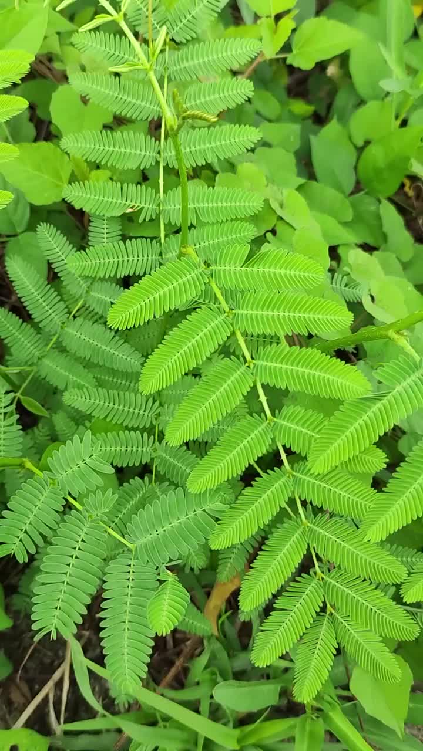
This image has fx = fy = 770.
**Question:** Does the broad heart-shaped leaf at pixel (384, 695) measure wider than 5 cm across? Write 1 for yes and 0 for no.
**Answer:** 0

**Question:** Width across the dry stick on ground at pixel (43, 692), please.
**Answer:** 0.4 cm.

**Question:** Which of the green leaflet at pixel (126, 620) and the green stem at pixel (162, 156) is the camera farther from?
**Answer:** The green stem.

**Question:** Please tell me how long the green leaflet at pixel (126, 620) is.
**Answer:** 4.6 cm.

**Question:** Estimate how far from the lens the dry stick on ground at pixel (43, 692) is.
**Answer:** 34.7 cm.

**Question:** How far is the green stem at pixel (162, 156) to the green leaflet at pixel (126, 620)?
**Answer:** 18.5 cm.

